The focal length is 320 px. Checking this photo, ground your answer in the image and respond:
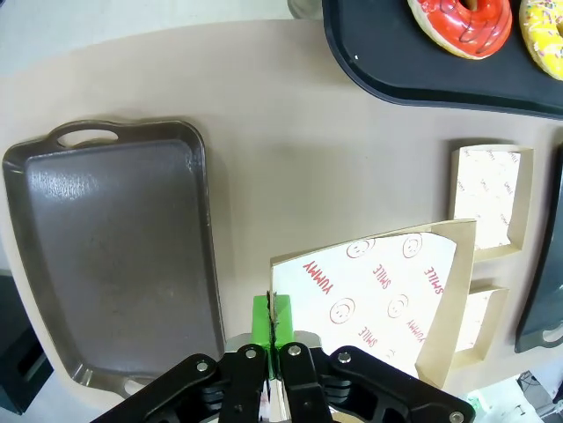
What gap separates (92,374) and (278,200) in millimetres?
425

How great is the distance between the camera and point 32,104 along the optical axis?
0.30 meters

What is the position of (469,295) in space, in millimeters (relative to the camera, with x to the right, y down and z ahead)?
(263, 112, 381)

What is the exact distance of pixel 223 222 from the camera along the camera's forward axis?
0.35 metres

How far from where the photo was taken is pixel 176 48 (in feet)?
0.97

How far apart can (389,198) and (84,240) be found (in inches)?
14.82

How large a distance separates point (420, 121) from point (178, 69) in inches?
10.73

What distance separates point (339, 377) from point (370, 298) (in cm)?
7.5

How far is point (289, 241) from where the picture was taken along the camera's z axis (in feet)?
1.19

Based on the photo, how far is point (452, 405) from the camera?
0.07m

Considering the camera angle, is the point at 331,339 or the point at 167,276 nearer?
the point at 331,339

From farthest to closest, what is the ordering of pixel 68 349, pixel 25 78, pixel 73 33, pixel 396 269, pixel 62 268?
pixel 73 33, pixel 68 349, pixel 62 268, pixel 25 78, pixel 396 269

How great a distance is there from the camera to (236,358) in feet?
0.33

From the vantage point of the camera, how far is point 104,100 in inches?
12.08

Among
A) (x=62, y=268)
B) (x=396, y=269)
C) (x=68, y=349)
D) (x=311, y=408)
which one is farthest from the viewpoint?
(x=68, y=349)

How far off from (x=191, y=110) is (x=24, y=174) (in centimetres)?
25.0

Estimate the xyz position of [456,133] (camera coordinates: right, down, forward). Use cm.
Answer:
(20.9, -9.7, 33.1)

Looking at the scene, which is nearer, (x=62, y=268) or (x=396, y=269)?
(x=396, y=269)

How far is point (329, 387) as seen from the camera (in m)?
0.09

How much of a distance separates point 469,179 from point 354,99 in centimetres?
17.8

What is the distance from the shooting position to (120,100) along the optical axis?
309 mm

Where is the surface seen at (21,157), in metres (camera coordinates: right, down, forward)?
(-0.332, -0.074, 0.307)

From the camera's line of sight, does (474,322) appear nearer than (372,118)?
No
